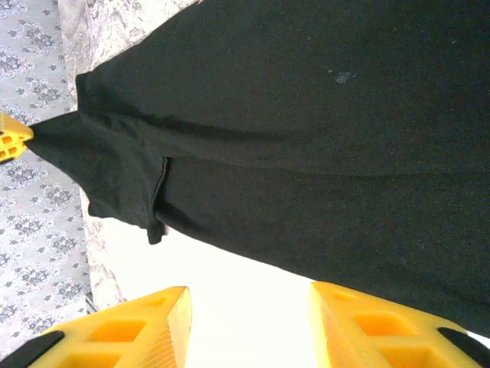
- the black cloth at <307, 136> horizontal side vs hand: Right
- gripper-frame vertical shift to the black cloth at <307, 136>: 1.3 centimetres up
- fingertip plane to the black cloth at <307, 136>: 13.4 centimetres
